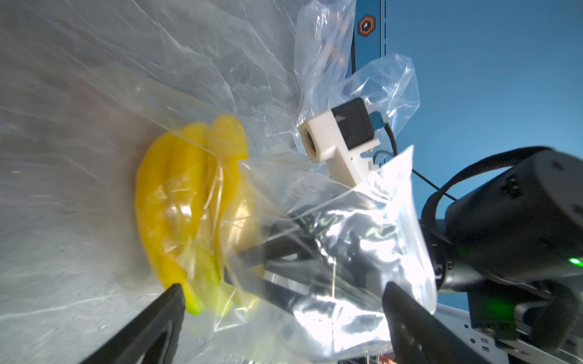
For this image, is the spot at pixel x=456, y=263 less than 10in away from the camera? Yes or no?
yes

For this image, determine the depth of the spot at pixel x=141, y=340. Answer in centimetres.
6.4cm

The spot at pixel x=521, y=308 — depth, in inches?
5.6in

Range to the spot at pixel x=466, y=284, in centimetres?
15.6cm

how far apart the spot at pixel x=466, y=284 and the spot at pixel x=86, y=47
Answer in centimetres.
32.9cm

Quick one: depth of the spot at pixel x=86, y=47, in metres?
0.149m

